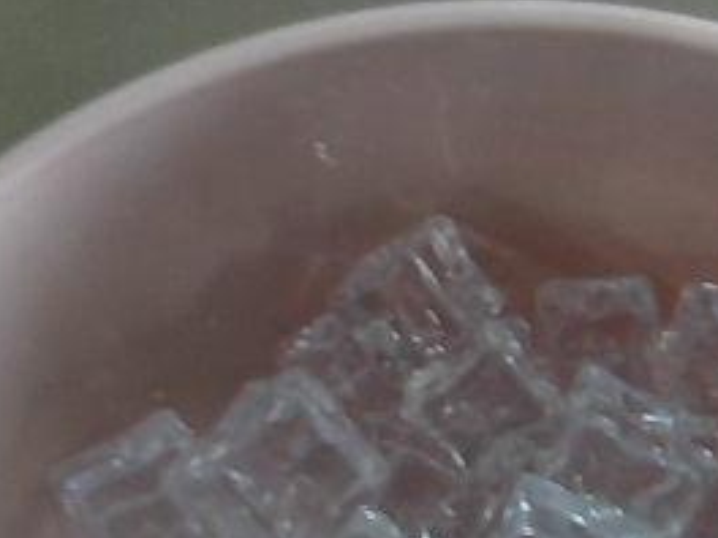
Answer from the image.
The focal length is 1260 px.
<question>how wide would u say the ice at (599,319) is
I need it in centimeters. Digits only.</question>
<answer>1.3</answer>
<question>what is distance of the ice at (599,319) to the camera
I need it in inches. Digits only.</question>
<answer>7.8</answer>
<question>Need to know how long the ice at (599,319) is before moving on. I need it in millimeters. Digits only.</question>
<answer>19</answer>
